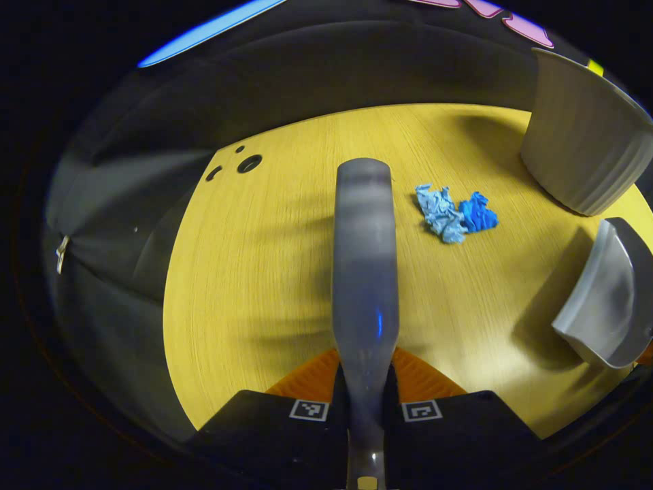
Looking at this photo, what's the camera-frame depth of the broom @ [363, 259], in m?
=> The estimated depth of the broom @ [363, 259] from the camera is 0.112 meters.
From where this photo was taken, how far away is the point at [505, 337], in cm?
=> The point at [505, 337] appears at a camera distance of 13.8 centimeters.
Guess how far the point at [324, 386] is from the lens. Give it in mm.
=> From where the picture was taken, the point at [324, 386] is about 86 millimeters away.
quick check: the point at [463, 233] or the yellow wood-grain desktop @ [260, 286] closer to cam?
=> Comparing how far the point at [463, 233] and the yellow wood-grain desktop @ [260, 286] are from the camera, the nearer is the point at [463, 233].
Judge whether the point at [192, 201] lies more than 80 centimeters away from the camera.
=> No
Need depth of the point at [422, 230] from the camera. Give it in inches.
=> The point at [422, 230] lies at roughly 8.5 inches from the camera.
